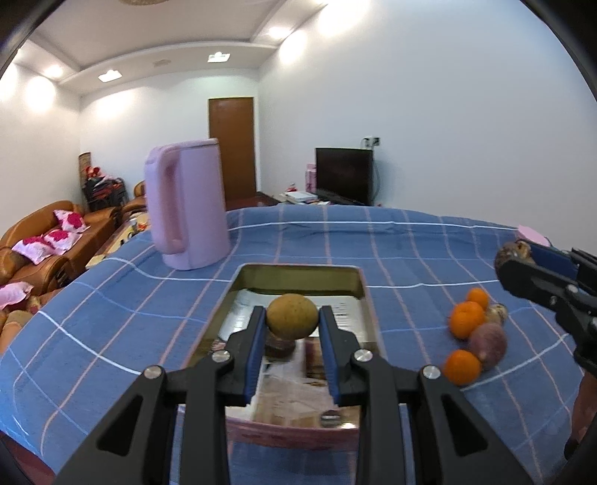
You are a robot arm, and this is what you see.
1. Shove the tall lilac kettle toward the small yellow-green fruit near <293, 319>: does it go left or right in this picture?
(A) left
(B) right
(B) right
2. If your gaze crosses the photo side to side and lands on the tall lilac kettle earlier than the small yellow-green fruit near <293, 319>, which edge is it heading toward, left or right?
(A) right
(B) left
(A) right
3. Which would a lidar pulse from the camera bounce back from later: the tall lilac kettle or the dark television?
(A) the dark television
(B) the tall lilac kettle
(A) the dark television
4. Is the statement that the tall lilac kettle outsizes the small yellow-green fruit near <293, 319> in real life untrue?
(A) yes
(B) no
(B) no
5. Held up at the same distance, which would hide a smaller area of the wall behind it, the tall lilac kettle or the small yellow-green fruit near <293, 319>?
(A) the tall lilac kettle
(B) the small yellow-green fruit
(B) the small yellow-green fruit
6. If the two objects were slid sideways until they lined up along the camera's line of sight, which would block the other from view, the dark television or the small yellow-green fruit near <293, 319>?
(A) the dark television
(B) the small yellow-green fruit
(B) the small yellow-green fruit
